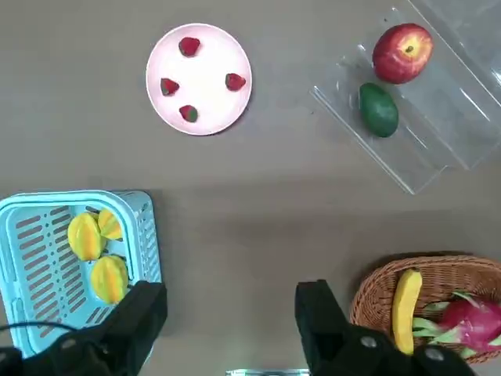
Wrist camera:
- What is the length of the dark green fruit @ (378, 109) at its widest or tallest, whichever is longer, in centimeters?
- Maybe 9.8 cm.
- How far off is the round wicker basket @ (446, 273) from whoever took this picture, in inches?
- Roughly 25.1 in.
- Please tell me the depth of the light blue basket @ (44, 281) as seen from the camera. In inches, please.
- Its depth is about 21.7 in.
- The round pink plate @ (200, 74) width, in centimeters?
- 19.8 cm, roughly.
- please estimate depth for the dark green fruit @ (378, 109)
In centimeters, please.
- Roughly 50.4 cm.
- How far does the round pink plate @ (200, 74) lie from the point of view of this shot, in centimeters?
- Estimated at 57.1 cm.
